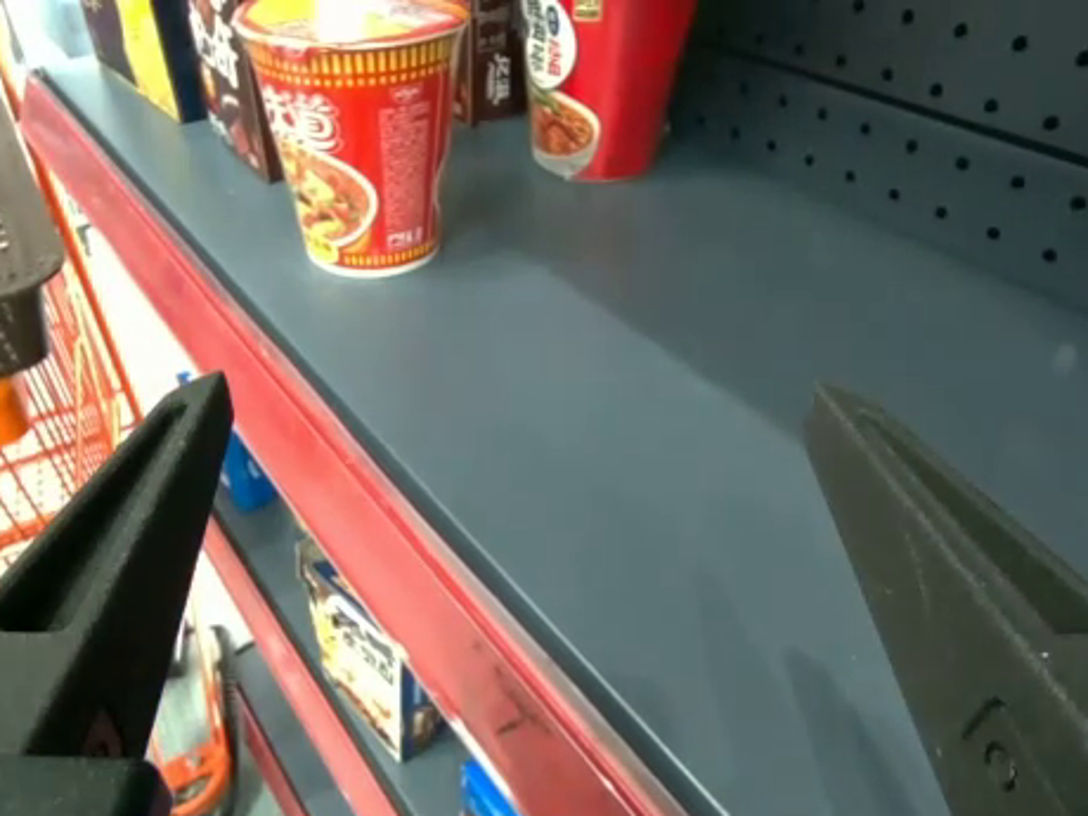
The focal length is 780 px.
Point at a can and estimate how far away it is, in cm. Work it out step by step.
Position in the image: (604, 46)
Endpoints: (530, 91), (668, 91)
Apparent span = 668 - 530 = 138 px
Actual span ≈ 7.5 cm
Distance from the camera = focal length * actual span / apparent span = 780 * 7.5 / 138 = 42.4 cm
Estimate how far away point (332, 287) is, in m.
0.376
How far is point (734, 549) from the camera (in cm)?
26.5
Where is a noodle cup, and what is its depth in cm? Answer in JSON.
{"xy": [353, 57], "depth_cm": 30.1}
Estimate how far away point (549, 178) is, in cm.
44.7
